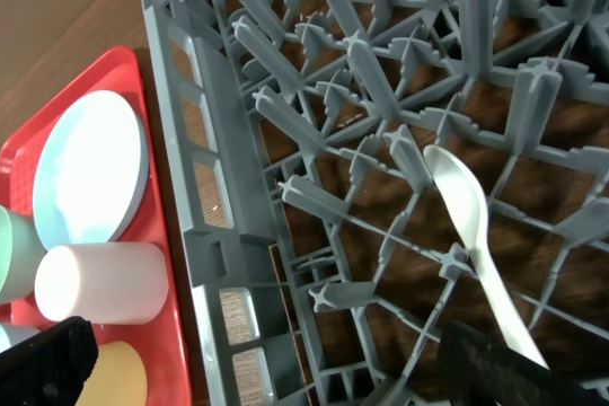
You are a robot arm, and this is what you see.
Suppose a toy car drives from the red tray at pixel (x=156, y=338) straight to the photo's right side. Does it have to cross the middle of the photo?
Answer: yes
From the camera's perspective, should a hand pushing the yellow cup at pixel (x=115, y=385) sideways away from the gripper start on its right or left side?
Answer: right
